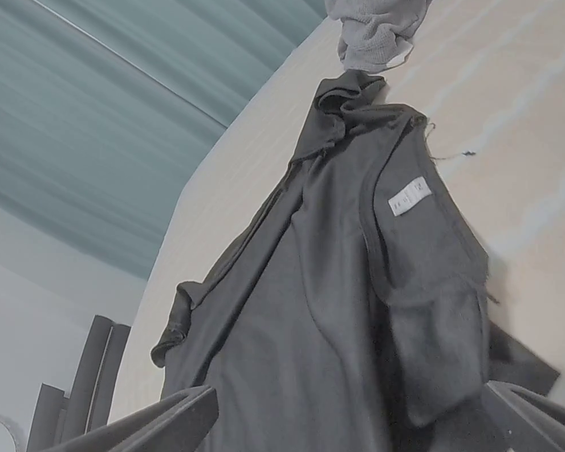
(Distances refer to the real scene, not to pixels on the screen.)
Query: distance from point (211, 373) to point (459, 216)?
Result: I get 12.1 inches.
Query: From where the camera stands, is point (553, 151) or point (287, 412) closer?
Result: Point (553, 151) is closest.
Query: how far away is point (277, 25) from the camera in this shot
Result: Approximately 52.0 inches.
Query: Tell me: point (211, 373) or point (101, 406), which is nearer the camera?
Result: Looks like point (211, 373).
Query: closer to camera: point (366, 19) or point (459, 216)?
Result: Point (459, 216).
